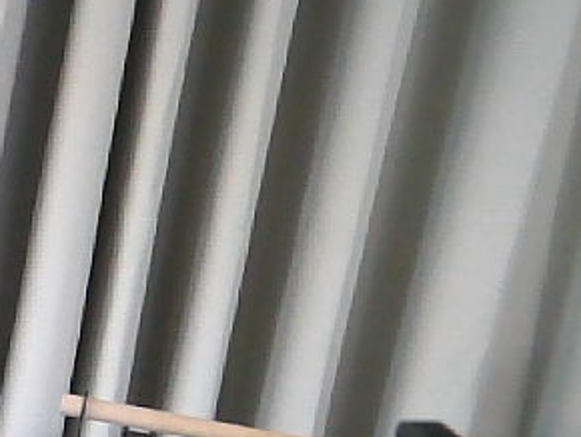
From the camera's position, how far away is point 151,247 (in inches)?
29.57

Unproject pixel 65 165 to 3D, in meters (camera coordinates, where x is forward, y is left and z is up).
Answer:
(0.733, 0.170, 0.040)

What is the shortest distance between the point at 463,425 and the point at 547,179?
20.0cm

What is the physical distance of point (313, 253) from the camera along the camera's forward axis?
2.508 feet

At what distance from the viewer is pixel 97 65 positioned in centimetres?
72.7

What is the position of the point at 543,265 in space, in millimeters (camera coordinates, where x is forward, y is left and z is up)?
(790, -197, -37)

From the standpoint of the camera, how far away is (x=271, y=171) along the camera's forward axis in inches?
30.32

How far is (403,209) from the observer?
2.571ft

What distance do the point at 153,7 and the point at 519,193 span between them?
308 millimetres

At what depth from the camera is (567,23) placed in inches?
29.27

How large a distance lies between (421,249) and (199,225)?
175 mm

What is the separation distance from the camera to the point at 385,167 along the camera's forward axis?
2.521 ft

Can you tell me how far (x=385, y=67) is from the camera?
29.29 inches

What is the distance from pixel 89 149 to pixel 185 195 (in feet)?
0.279

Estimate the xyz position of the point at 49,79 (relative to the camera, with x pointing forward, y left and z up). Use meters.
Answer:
(0.763, 0.189, 0.109)

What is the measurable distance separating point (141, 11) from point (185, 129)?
9.4 cm

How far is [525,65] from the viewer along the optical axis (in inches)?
29.66

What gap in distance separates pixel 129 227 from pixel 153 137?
0.071 meters
